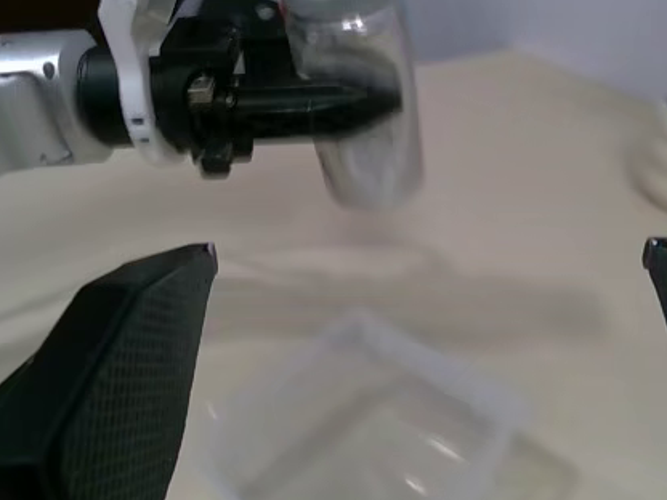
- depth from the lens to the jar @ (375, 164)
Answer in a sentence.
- Looking through the camera, the jar @ (375, 164) is about 28.6 centimeters away.
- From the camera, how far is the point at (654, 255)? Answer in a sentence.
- Seen from the camera, the point at (654, 255) lies at a depth of 9.9 centimeters.
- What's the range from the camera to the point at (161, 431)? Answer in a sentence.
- The point at (161, 431) sits 8.1 centimeters from the camera.
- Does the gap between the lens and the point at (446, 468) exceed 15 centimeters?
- yes
